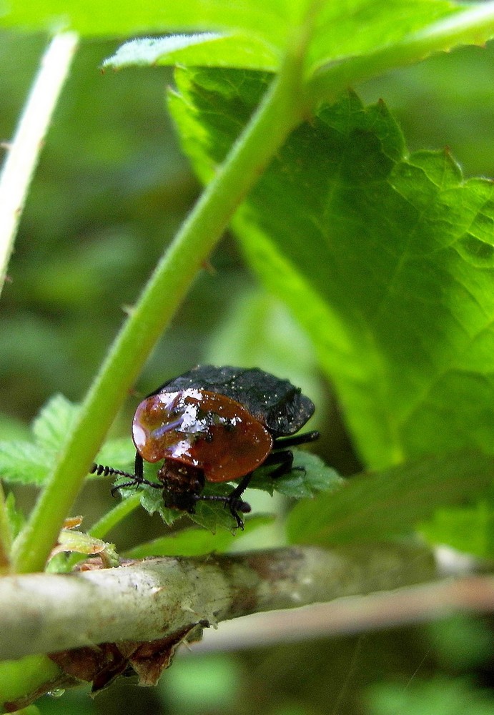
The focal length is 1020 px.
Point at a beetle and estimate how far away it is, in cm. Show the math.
Pixel: (215, 434)
Edge pixels: (91, 470), (312, 402)
Size in pixels = √((312 - 91)² + (470 - 402)²) = 231 px
True size ≈ 1.4 cm
Depth = focal length · true size / size in pixels = 1020 · 1.4 / 231 = 6.2 cm
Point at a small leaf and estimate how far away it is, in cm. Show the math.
Pixel: (263, 480)
Edge pixels: (124, 497), (338, 476)
Size in pixels = √((338 - 124)² + (497 - 476)²) = 215 px
True size ≈ 1.2 cm
Depth = focal length · true size / size in pixels = 1020 · 1.2 / 215 = 5.7 cm
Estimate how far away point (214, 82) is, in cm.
5.3
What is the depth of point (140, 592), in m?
0.04
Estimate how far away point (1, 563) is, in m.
0.04
